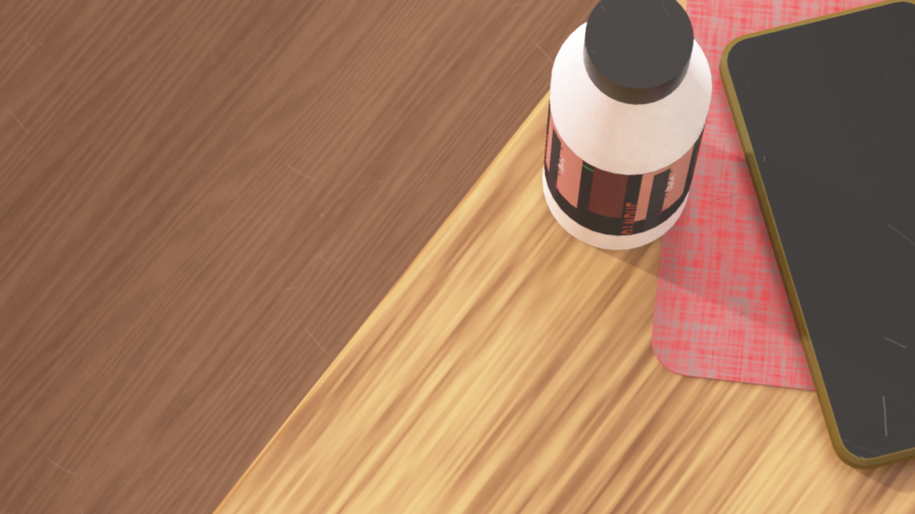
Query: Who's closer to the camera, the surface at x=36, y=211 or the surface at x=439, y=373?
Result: Should be the surface at x=439, y=373.
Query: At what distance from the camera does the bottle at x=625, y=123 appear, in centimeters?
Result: Estimated at 85.4 cm.
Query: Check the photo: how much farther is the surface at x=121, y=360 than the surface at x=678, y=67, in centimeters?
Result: 79.4 cm more distance.
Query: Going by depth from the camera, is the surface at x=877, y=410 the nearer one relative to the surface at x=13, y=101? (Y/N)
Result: Y.
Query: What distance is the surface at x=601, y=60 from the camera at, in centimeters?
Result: 83.5 cm or so.
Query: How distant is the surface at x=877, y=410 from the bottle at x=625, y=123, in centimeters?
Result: The distance is about 13.6 cm.
